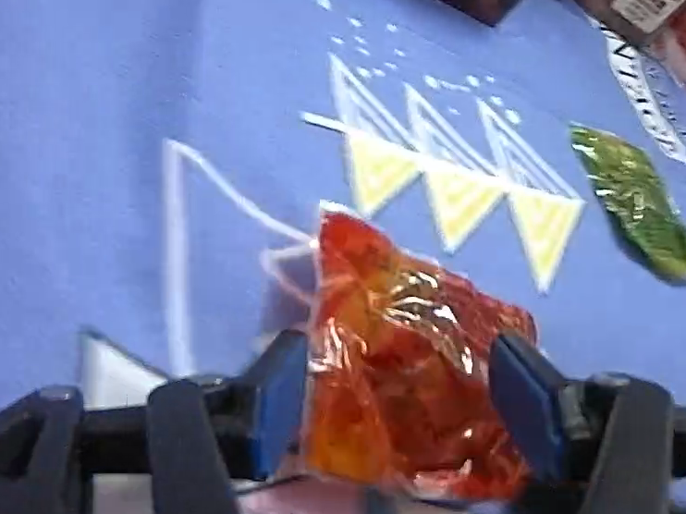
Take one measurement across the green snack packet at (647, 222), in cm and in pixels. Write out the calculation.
Real size: about 9.5 cm
Opposite edges: (593, 128), (683, 284)
Size in the image = sqrt((683 - 593)^2 + (284 - 128)^2) = 180 px
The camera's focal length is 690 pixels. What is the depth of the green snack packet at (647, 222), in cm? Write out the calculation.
Distance = focal length * real size / size in the image = 690 * 9.5 / 180 = 36.4 cm
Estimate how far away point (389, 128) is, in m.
0.24
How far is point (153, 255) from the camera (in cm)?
14.7
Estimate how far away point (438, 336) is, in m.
0.16
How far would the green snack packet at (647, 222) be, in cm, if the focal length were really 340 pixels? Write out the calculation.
Distance = focal length * real size / size in the image = 340 * 9.5 / 180 = 17.9 cm
